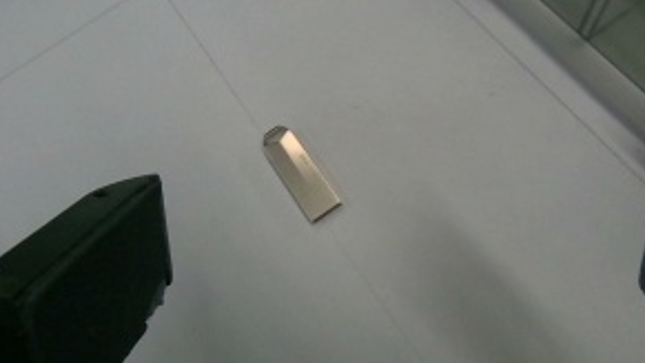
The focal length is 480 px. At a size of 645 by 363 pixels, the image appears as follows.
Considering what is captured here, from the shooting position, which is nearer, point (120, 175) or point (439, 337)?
point (439, 337)

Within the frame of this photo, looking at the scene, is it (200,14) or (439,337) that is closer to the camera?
(439,337)

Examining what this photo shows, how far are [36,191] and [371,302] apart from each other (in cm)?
13.8

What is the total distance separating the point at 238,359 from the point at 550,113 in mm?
134

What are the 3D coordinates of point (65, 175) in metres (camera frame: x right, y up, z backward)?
(-0.100, 0.002, -0.195)

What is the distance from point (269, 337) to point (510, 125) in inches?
4.29

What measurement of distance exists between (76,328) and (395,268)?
0.108 meters

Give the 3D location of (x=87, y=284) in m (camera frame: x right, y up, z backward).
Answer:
(-0.032, -0.014, -0.068)

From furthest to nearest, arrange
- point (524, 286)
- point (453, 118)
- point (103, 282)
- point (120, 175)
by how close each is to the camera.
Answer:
point (120, 175)
point (453, 118)
point (524, 286)
point (103, 282)

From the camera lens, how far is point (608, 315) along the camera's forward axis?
5.49 inches

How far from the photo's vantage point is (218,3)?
0.679 ft

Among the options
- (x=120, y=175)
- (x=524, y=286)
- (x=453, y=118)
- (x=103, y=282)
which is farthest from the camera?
(x=120, y=175)

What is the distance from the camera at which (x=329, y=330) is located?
0.513 ft

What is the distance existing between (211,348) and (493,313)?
92mm

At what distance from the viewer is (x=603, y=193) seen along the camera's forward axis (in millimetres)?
150

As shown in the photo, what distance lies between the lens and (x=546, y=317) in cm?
14.3

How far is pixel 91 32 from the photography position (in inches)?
8.50

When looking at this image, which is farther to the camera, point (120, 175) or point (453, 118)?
point (120, 175)

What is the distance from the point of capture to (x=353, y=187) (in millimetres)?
169

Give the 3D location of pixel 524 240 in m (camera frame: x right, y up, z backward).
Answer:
(0.065, -0.019, -0.151)

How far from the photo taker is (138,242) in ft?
0.264

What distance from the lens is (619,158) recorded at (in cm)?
15.2

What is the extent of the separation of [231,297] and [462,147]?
9.4 centimetres
